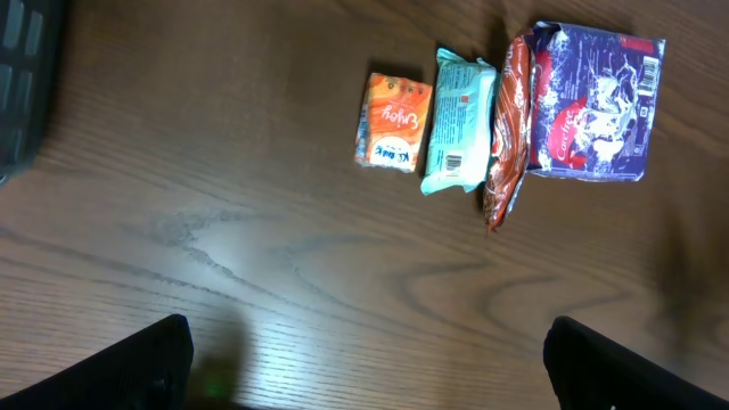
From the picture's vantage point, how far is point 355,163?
337mm

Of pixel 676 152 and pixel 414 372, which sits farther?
pixel 676 152

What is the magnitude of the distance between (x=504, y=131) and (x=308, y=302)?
0.23 metres

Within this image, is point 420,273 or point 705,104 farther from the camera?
point 705,104

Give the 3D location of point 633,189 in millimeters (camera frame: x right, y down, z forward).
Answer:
(297, -18, 410)

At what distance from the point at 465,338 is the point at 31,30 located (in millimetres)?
434

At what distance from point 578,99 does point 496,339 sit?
0.838ft

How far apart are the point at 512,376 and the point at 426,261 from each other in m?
0.18

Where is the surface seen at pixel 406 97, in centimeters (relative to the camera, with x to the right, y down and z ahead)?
(3.1, -8.9, 30.4)

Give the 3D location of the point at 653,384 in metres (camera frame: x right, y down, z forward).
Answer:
(0.048, 0.030, 0.062)

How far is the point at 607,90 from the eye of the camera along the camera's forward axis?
314 millimetres

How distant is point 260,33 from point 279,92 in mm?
49

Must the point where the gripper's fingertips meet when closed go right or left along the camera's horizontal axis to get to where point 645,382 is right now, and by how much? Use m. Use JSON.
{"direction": "right", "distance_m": 0.049}

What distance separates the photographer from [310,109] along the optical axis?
321 mm

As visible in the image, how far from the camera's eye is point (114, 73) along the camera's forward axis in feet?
0.93

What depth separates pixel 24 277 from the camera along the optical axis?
293 millimetres

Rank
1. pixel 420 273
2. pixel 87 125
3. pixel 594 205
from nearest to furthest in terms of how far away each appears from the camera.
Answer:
1. pixel 87 125
2. pixel 420 273
3. pixel 594 205

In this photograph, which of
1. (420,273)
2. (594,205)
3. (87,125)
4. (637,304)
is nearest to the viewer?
(87,125)

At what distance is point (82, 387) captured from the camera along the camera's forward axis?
6.1cm

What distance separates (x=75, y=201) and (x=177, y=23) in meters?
0.16

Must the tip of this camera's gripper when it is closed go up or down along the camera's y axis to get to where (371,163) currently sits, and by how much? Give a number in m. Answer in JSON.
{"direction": "up", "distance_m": 0.069}

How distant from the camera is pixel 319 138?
1.072 feet

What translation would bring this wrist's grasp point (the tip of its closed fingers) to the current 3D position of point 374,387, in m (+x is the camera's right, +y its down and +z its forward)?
(0.007, 0.153, 0.282)

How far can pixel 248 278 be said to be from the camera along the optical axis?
33.2cm

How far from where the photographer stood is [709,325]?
0.47m

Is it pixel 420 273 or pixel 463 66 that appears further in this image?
pixel 420 273

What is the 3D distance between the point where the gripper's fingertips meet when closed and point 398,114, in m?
0.23
